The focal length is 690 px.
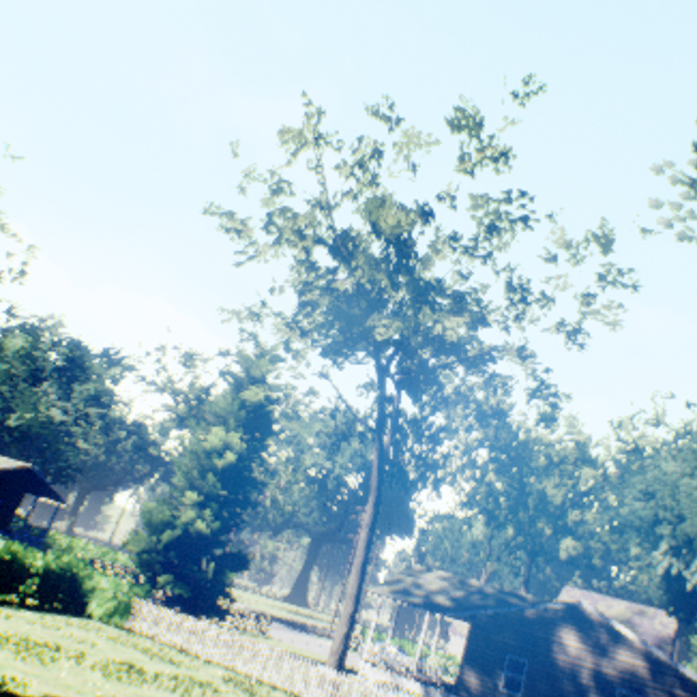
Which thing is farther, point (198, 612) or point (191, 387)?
point (191, 387)

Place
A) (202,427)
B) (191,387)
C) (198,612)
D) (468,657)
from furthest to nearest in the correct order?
(191,387) > (202,427) > (198,612) > (468,657)

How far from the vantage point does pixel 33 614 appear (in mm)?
27378

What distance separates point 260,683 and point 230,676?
4.20 feet

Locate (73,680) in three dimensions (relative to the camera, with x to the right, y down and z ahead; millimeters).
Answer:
(-7057, 8688, 18418)

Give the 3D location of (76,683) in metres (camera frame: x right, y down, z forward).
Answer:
(-6.94, 8.67, 18.25)

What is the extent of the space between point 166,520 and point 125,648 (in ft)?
39.0

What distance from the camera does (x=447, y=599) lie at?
3508 centimetres

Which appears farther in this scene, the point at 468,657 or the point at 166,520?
the point at 166,520

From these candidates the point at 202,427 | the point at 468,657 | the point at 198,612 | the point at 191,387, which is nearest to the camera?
the point at 468,657

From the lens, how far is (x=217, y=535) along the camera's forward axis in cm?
3746

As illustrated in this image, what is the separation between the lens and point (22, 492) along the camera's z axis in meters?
67.0

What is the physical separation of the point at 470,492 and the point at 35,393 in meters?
49.8

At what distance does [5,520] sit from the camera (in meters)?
65.8

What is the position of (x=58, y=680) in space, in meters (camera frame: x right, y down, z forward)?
(-7.25, 8.46, 17.97)

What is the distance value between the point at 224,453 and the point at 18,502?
38039mm

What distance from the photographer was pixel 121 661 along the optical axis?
22.7m

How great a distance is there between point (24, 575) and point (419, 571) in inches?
805

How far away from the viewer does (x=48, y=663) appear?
1951 centimetres

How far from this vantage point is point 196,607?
1431 inches

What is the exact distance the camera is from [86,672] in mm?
19872

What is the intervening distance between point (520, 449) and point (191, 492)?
2757 centimetres

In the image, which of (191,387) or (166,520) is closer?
(166,520)
